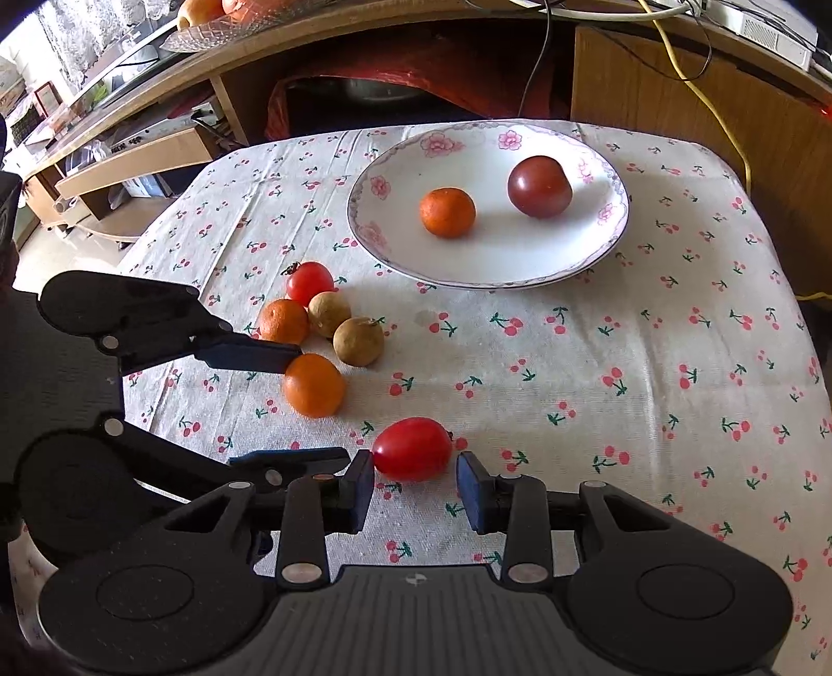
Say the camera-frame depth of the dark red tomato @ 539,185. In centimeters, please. 20.2 cm
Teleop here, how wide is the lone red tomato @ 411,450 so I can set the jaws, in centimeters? 3.1 cm
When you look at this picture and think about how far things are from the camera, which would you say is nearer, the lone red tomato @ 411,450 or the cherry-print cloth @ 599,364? The lone red tomato
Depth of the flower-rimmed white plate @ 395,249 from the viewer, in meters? 0.225 m
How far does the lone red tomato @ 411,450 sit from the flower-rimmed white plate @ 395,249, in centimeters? 13.4 cm
